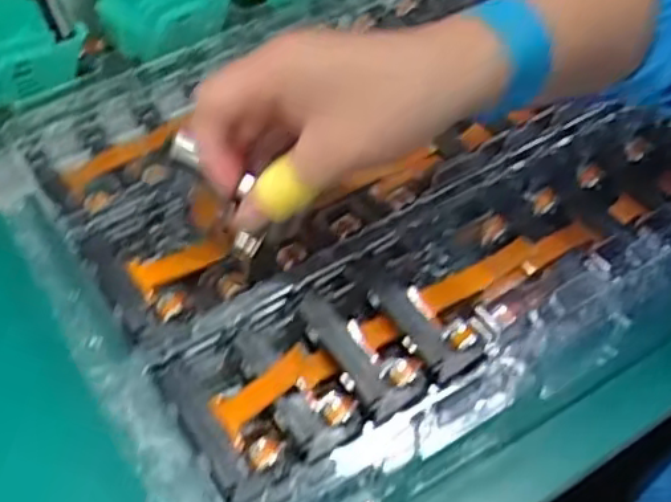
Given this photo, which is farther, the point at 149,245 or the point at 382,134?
the point at 149,245

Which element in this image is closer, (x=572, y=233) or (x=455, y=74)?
(x=455, y=74)

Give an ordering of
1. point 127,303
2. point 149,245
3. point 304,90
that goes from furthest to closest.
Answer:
point 149,245 → point 127,303 → point 304,90

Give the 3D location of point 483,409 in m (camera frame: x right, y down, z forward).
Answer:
(0.069, 0.075, 0.386)

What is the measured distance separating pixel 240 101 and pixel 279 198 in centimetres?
4.3

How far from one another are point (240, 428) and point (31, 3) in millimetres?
374

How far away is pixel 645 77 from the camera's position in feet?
1.249

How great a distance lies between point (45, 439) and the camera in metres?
0.496

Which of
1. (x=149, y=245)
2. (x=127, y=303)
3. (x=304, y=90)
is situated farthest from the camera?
(x=149, y=245)

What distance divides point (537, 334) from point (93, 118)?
0.264m

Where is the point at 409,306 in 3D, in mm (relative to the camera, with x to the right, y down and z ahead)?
(33, 25, 370)

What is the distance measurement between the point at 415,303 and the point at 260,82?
0.119 metres

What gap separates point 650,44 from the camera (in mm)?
366

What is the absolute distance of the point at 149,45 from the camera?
1.806ft

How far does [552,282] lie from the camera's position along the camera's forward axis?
400 millimetres

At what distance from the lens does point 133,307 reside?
36.7 cm

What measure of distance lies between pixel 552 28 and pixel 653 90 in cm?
7.4

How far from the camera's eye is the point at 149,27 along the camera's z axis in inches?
21.80

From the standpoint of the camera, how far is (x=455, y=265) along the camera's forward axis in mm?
407

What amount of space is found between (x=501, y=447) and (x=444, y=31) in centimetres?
19.1

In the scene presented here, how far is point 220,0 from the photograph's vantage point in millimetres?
544

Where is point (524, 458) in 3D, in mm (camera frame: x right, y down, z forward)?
(90, 99, 389)

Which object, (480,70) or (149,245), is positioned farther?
(149,245)
